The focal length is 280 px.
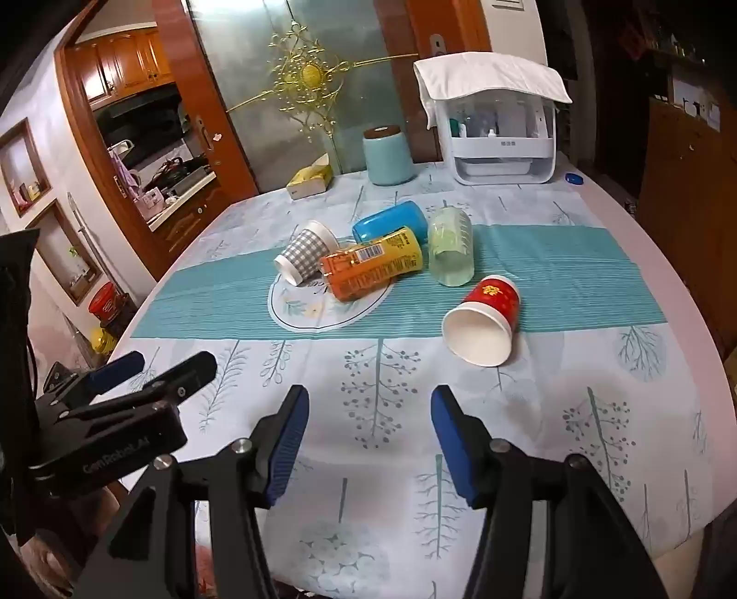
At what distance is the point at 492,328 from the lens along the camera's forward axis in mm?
260

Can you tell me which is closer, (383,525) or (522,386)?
(383,525)

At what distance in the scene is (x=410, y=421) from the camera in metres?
0.251

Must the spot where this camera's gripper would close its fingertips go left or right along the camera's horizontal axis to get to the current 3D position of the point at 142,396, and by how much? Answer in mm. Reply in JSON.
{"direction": "left", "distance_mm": 104}

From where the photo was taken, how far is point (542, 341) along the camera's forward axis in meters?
0.269

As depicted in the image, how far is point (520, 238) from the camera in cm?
39.2

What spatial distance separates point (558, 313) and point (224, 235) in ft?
2.494

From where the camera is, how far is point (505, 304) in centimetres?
24.6

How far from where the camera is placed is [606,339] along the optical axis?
24.3cm

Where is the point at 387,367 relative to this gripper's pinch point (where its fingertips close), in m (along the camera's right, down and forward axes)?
(0.018, 0.016, 0.169)

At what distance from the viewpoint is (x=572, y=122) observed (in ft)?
5.623

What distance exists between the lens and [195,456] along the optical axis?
26.3cm

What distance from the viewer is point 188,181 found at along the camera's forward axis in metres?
1.436

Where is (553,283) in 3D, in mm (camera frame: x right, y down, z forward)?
(245, -46, 317)

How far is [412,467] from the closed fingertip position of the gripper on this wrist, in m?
0.136

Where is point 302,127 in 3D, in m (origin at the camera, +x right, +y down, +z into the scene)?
(-0.204, -0.578, 0.699)

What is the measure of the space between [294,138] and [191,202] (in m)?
1.165

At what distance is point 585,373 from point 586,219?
34.5cm

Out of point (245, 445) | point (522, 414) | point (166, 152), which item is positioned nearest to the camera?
point (245, 445)

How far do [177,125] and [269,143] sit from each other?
6.255 ft

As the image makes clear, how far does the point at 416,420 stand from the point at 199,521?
0.873 feet

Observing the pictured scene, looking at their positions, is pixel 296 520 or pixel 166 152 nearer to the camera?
pixel 296 520

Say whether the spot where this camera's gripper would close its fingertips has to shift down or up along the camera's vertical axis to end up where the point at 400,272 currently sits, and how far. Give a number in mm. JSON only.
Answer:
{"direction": "up", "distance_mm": 96}

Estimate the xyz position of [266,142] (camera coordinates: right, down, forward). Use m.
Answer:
(-0.327, -0.558, 0.732)

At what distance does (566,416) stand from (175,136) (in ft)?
9.236

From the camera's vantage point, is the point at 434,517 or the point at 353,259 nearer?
the point at 434,517

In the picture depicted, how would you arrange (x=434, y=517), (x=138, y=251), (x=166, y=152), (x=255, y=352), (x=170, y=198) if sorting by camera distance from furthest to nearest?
(x=166, y=152), (x=170, y=198), (x=138, y=251), (x=255, y=352), (x=434, y=517)
